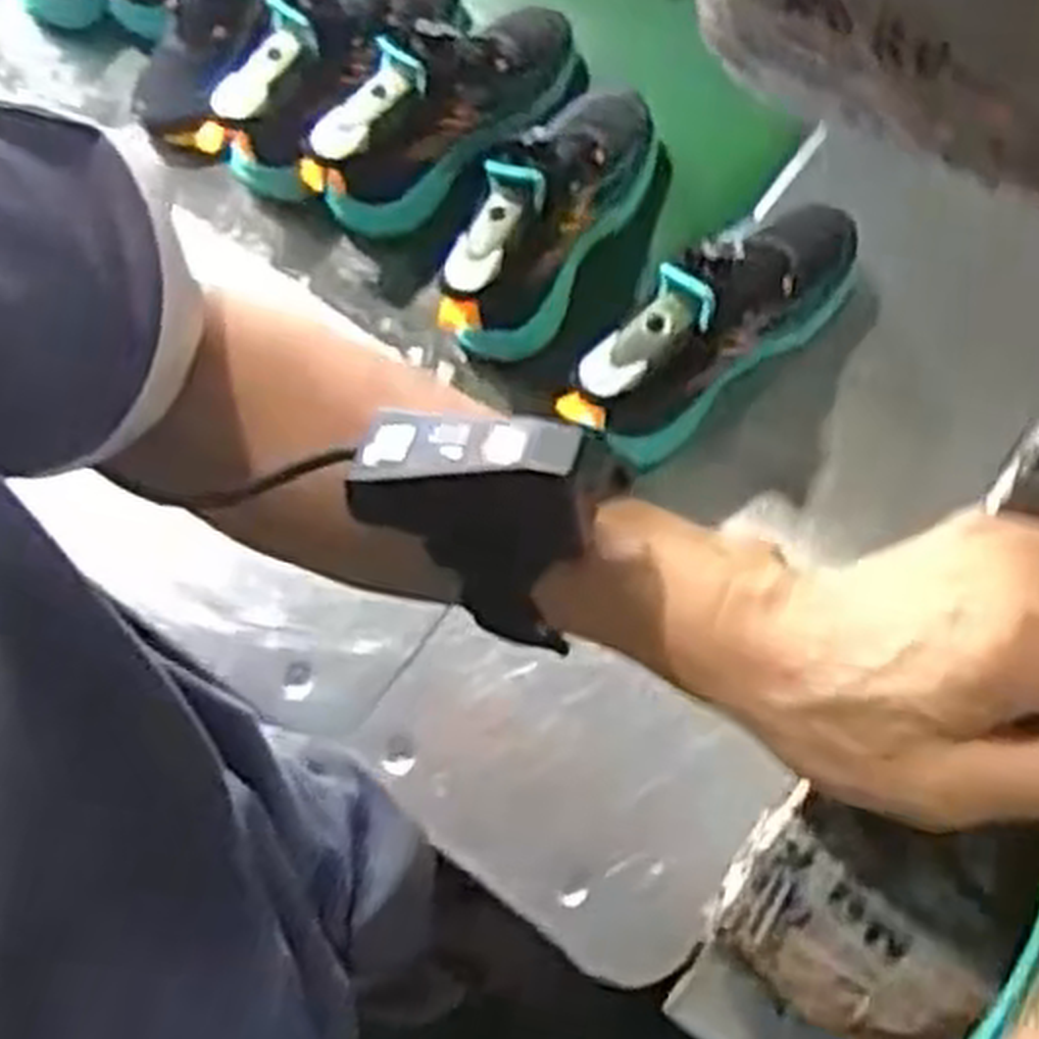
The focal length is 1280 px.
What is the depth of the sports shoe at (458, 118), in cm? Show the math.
Opposite edges: (330, 220), (562, 13)
True size parallel to the image plane ≈ 22.7 cm
Apparent size = sqrt((562 - 330)^2 + (220 - 13)^2) = 311 px
Depth = focal length * true size / apparent size = 1280 * 22.7 / 311 = 93.4 cm
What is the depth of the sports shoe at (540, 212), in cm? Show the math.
Opposite edges: (645, 102), (451, 341)
True size parallel to the image plane ≈ 21.5 cm
Apparent size = sqrt((645 - 451)^2 + (341 - 102)^2) = 308 px
Depth = focal length * true size / apparent size = 1280 * 21.5 / 308 = 89.4 cm
